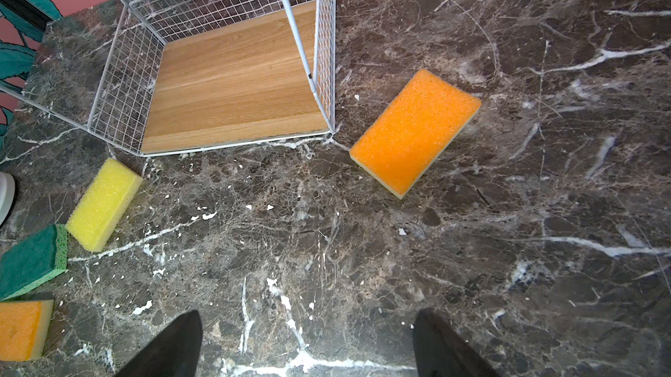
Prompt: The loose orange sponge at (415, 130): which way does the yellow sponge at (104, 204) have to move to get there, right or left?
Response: Right

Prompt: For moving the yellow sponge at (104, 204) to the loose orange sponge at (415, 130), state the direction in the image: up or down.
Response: Up

